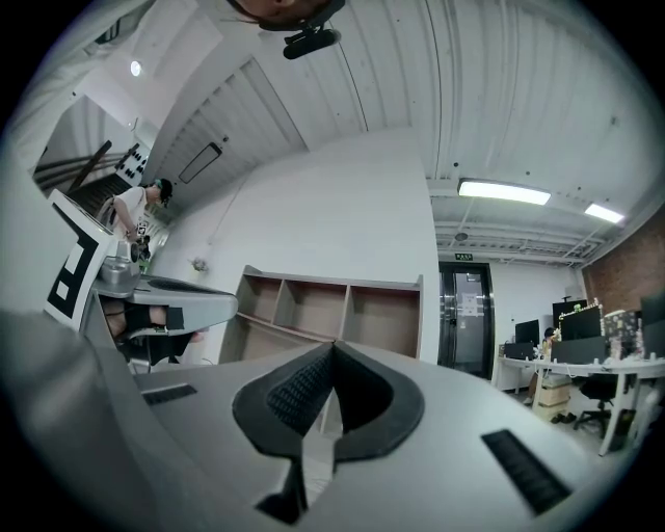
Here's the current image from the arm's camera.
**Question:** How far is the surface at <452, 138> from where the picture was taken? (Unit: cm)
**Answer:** 116.6 centimetres.

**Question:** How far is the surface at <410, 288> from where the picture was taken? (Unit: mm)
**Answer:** 507 millimetres.

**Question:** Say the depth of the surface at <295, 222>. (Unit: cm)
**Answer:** 103.3 centimetres.

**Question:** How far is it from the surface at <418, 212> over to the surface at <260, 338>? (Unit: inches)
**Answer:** 42.3 inches.

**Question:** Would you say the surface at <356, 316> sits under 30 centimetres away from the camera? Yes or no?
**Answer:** No.

